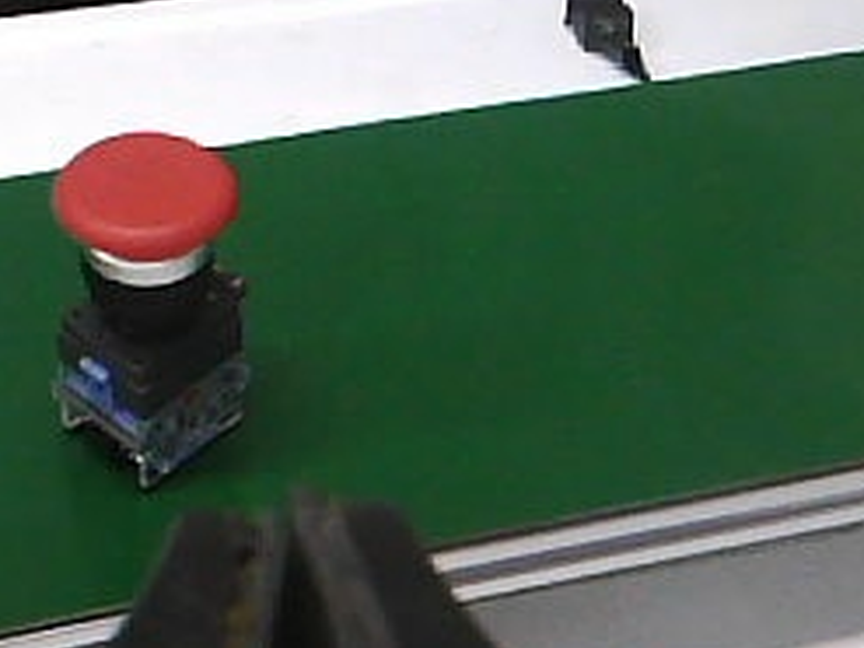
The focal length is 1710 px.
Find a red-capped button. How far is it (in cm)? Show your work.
Position in the image: (145, 197)
Edge pixels: (54, 197), (236, 197)
Size in pixels = 236 - 54 = 182 px
Actual size: about 3.7 cm
Depth = focal length * actual size / size in pixels = 1710 * 3.7 / 182 = 34.8 cm
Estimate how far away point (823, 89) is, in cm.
50.7
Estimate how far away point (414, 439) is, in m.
0.405
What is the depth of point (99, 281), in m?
0.355
